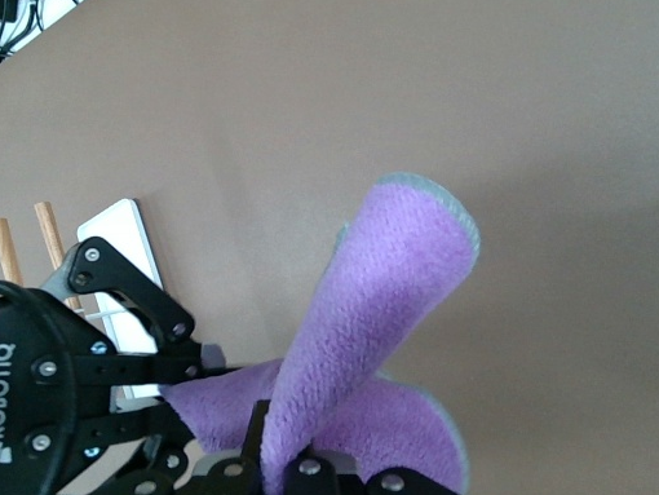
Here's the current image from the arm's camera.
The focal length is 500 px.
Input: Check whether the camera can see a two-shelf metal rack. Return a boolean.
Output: False
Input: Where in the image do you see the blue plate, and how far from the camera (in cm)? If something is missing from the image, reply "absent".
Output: absent
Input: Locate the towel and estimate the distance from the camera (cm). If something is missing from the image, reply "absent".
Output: x=380, y=306, 14.4 cm
